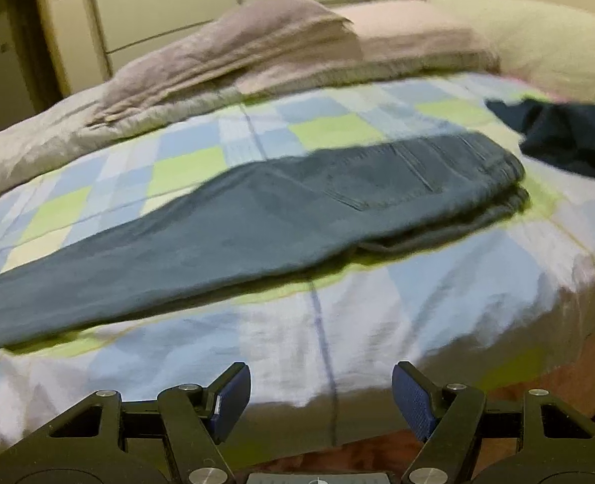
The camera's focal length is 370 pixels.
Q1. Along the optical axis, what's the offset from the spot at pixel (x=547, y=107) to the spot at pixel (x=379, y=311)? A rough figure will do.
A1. Looks like -175 mm.

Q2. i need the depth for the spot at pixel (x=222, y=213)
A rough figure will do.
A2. Approximately 443 mm.

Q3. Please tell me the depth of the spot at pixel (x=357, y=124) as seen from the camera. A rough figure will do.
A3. It's roughly 685 mm from the lens.

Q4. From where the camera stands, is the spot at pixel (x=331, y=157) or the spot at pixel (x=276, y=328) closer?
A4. The spot at pixel (x=276, y=328), by the look of it.

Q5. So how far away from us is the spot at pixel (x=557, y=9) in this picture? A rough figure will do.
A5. The depth is 679 mm.

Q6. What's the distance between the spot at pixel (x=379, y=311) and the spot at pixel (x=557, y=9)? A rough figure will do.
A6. About 1015 mm.

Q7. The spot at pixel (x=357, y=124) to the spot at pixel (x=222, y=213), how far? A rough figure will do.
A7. approx 368 mm

